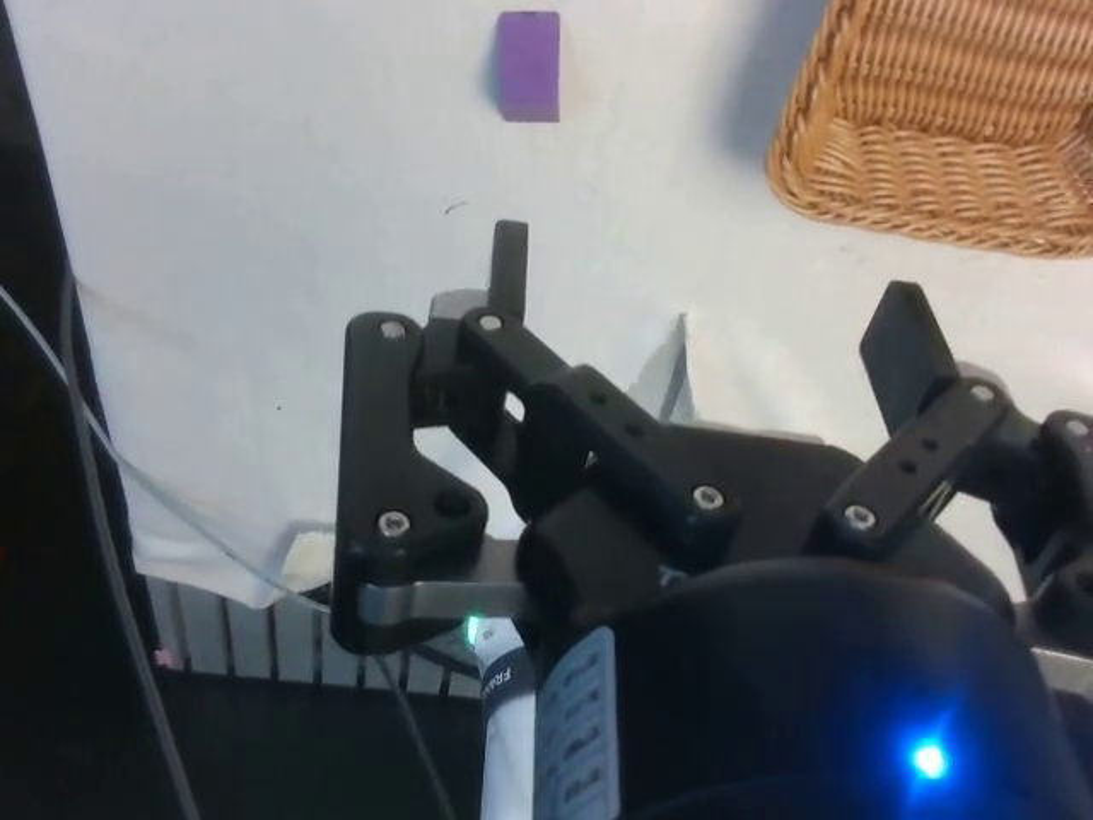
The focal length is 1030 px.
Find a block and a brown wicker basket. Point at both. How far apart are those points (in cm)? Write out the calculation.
Block: at (530, 35), depth ≈ 50.3 cm
Brown wicker basket: at (940, 115), depth ≈ 52.5 cm
Difference across the image ≈ 20.8 cm
Depth difference = 52.5 − 50.3 = 2.2 cm
Total distance = √(difference across the image² + depth difference²) = √(20.8² + 2.2²) = 20.9 cm
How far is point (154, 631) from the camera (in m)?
0.933
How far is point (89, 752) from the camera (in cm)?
107.0
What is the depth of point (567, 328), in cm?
64.9
